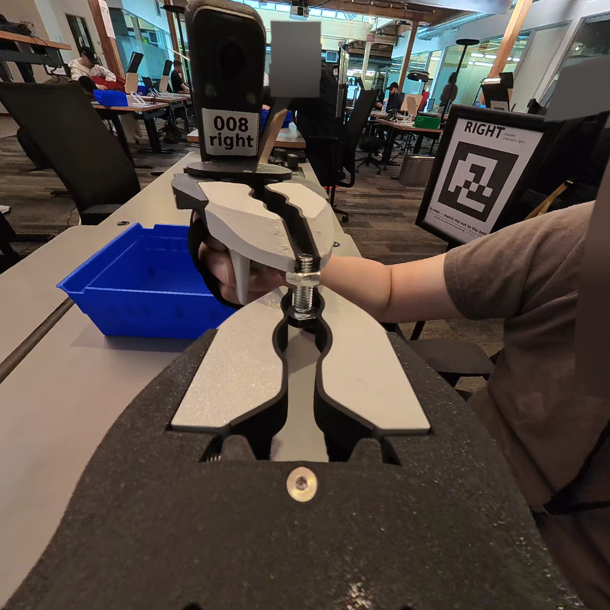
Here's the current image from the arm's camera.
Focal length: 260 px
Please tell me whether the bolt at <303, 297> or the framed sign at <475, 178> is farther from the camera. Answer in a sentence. Between the bolt at <303, 297> and the framed sign at <475, 178>, the one lying at greater depth is the framed sign.
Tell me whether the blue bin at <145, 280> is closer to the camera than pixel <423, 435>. No
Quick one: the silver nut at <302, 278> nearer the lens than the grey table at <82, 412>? Yes
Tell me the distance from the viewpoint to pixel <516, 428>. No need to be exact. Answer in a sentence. Pixel <516, 428> has a depth from the camera of 32 cm.
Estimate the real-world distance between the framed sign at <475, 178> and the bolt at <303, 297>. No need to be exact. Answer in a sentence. As the crow flies, the framed sign at <475, 178> to the bolt at <303, 297> is 74 cm.
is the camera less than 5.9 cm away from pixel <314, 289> No
